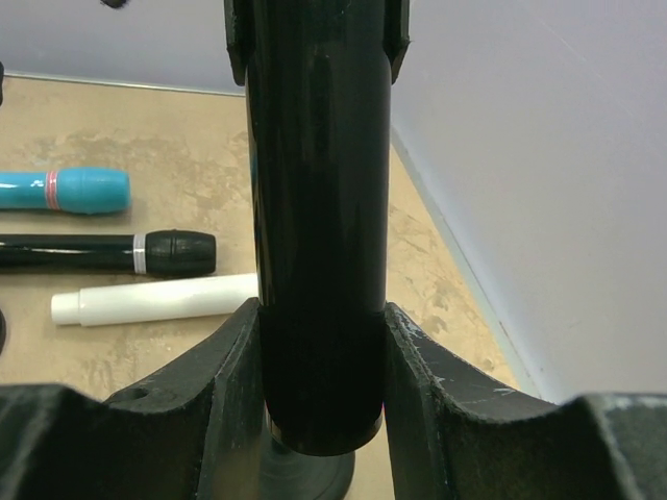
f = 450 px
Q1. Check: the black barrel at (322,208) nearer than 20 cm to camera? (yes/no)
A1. yes

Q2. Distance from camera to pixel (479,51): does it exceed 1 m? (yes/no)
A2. no

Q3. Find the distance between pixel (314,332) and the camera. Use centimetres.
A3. 11.1 cm

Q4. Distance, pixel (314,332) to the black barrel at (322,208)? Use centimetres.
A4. 3.1 cm

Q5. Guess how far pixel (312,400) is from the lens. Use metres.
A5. 0.116 m

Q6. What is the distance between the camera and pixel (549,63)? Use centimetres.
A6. 45.8 cm

